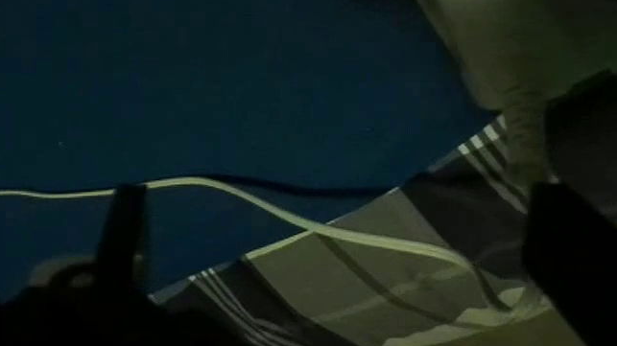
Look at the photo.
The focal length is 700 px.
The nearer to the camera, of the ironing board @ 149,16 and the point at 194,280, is the ironing board @ 149,16.
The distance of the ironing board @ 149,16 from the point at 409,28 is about 6.6 in.
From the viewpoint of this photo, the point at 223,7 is 16.9 in away.
